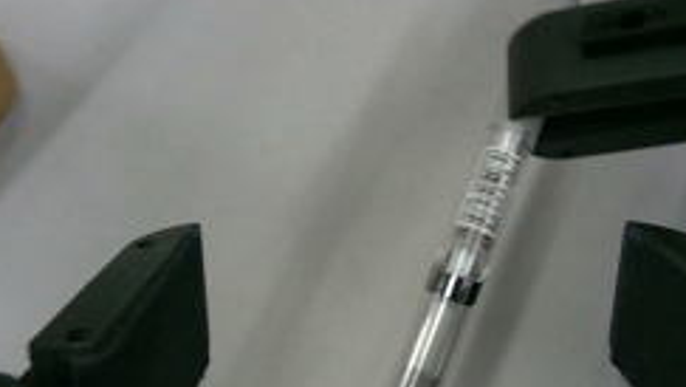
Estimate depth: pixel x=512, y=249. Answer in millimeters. 208
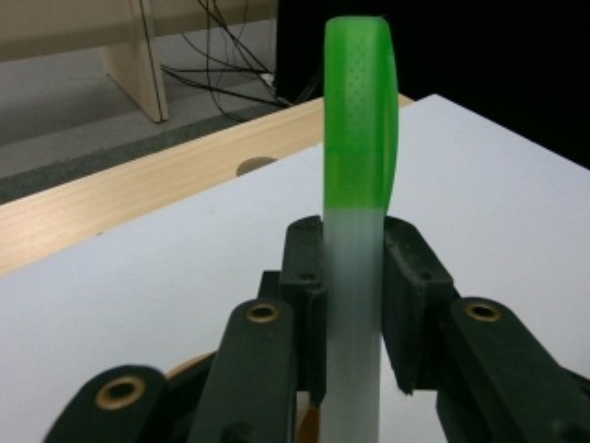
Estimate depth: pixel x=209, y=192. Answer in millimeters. 323
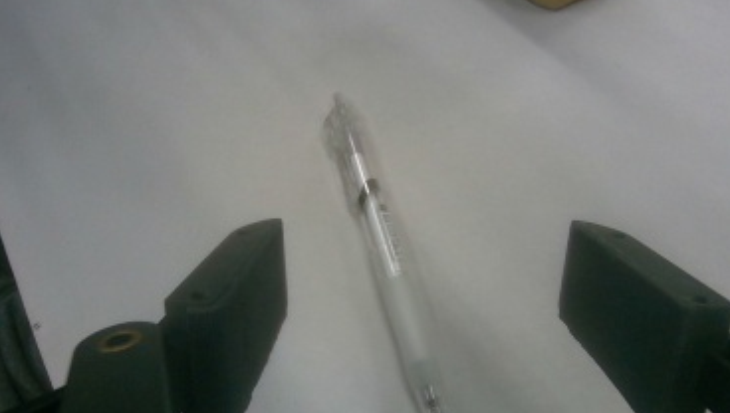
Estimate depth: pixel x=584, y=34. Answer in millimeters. 215
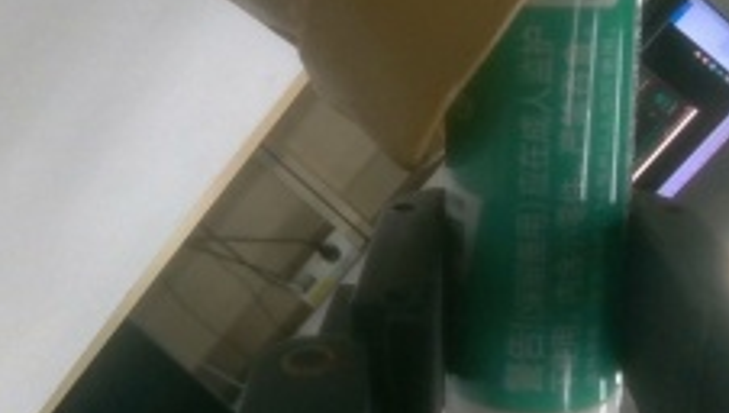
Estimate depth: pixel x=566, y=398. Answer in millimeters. 78
